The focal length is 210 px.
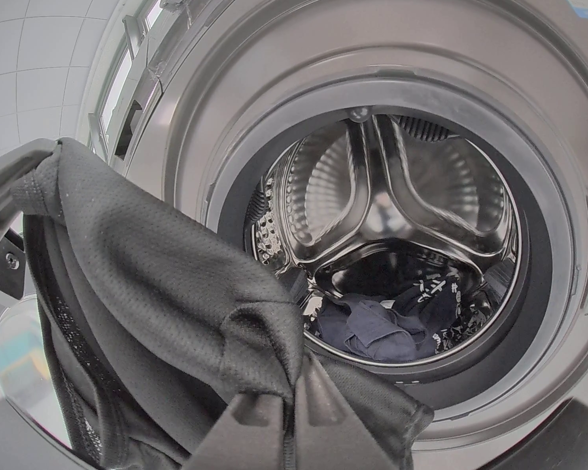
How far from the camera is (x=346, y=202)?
0.41m

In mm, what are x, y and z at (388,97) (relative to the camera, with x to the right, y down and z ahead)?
(49, -71, 89)

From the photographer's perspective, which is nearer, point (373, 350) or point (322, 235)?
point (373, 350)

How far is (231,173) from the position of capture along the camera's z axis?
15.5 cm

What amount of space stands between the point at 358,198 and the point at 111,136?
1.483ft

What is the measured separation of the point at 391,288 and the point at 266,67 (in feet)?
1.60

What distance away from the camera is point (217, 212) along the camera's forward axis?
179 mm

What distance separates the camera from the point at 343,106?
101 mm

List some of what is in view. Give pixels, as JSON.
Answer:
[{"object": "garment", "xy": [165, 275]}]

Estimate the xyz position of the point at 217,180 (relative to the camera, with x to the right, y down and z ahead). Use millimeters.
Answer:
(-65, -47, 165)

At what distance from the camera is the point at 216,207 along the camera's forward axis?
177 mm

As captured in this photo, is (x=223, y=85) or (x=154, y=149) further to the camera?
(x=154, y=149)

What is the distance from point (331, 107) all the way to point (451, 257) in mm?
399

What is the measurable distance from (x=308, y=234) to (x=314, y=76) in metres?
0.41

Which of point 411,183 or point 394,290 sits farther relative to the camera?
point 394,290

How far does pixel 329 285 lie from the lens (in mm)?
523

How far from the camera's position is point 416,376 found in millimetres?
204

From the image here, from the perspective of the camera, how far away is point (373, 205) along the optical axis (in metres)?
0.38
